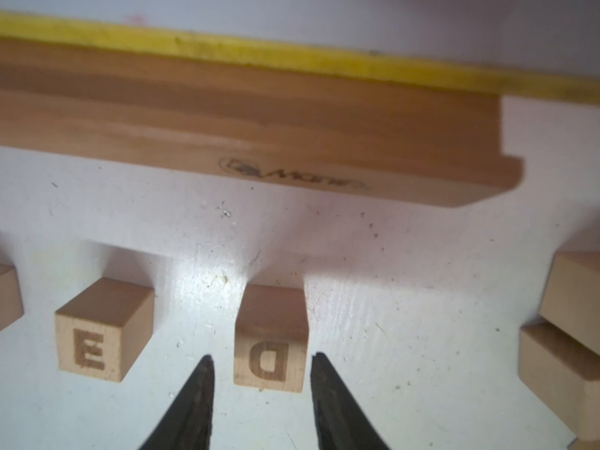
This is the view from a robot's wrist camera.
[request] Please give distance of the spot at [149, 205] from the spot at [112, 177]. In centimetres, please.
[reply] 2.1 cm.
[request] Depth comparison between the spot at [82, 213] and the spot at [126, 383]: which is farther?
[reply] The spot at [126, 383].
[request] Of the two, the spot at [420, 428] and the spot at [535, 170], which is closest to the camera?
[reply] The spot at [535, 170].
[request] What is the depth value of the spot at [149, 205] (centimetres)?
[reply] 11.3 cm.
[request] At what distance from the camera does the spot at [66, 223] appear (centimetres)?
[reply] 11.3 cm.
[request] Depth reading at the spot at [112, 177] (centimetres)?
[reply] 10.9 cm.
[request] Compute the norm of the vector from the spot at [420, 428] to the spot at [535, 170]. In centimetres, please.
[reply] 13.9 cm.
